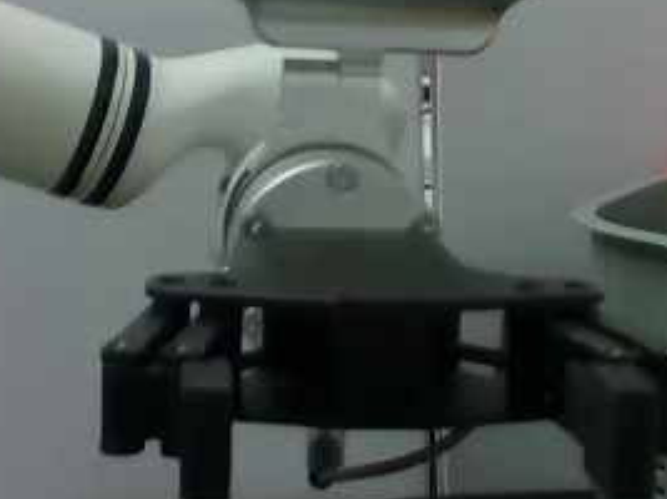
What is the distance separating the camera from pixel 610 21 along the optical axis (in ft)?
2.433

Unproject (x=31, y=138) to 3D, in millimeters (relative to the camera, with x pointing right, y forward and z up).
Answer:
(-93, 470, 35)

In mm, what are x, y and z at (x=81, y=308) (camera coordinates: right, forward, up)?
(-127, 769, -29)

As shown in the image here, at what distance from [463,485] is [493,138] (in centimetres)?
18.0

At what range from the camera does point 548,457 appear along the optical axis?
0.783m

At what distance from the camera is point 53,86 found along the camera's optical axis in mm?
468

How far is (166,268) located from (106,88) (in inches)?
11.46

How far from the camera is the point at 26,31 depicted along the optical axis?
0.469 m

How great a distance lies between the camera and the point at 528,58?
743mm

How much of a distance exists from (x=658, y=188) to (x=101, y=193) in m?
0.296

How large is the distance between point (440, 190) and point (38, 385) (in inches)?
8.93

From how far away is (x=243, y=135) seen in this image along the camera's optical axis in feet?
1.641

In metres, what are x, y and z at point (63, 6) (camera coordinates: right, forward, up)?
(-0.131, 0.734, 0.118)

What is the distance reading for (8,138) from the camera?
46.8 cm

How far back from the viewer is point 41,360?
776mm

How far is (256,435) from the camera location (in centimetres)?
77.6
